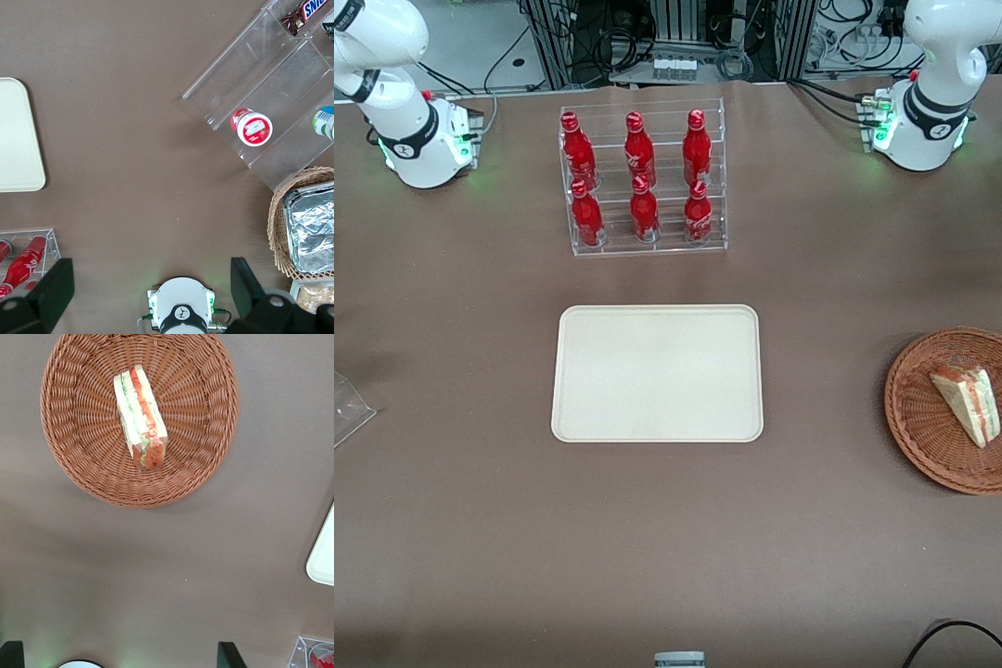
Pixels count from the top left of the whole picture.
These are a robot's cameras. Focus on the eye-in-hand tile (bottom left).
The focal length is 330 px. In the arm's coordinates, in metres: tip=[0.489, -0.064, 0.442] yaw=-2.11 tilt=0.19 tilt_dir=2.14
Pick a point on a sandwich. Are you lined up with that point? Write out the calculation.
Sandwich: at (140, 418)
Where the gripper would land: (158, 494)
Error right in the image ≈ -0.022 m
Error up in the image ≈ 0.116 m
Image right, in the arm's axes = (cos(yaw), sin(yaw)) = (cos(-2.11), sin(-2.11)) = (-0.513, -0.858)
Image up, in the arm's axes = (-sin(yaw), cos(yaw)) = (0.858, -0.513)
Move = error right * image right + error up * image up = -0.022 * (-0.513, -0.858) + 0.116 * (0.858, -0.513) = (0.111, -0.041) m
Goal = tip + move = (0.489, -0.064) + (0.111, -0.041) = (0.600, -0.105) m
Distance to move = sqrt(0.111^2 + (-0.041)^2) = 0.118 m
Lined up (within 0.02 m)? 0.118 >= 0.02, so no
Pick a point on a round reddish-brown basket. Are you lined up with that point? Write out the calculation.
Round reddish-brown basket: at (69, 443)
Where the gripper would land: (158, 494)
Error right in the image ≈ -0.144 m
Error up in the image ≈ 0.081 m
Image right, in the arm's axes = (cos(yaw), sin(yaw)) = (cos(-2.11), sin(-2.11)) = (-0.513, -0.858)
Image up, in the arm's axes = (-sin(yaw), cos(yaw)) = (0.858, -0.513)
Move = error right * image right + error up * image up = -0.144 * (-0.513, -0.858) + 0.081 * (0.858, -0.513) = (0.143, 0.082) m
Goal = tip + move = (0.489, -0.064) + (0.143, 0.082) = (0.632, 0.018) m
Distance to move = sqrt(0.143^2 + 0.082^2) = 0.165 m
Lined up (within 0.02 m)? 0.165 >= 0.02, so no
